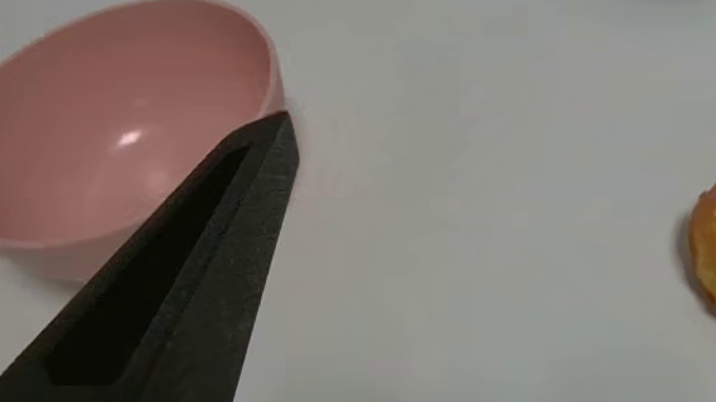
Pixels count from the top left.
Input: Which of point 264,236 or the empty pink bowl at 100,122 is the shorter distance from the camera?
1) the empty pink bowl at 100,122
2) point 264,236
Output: 2)
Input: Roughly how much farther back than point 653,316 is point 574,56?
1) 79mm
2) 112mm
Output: 2)
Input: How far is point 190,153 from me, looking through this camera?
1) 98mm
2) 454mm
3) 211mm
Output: 2)
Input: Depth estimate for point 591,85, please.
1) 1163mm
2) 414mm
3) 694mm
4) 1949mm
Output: 2)
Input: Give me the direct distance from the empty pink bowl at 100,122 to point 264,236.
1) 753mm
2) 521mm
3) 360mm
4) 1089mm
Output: 3)
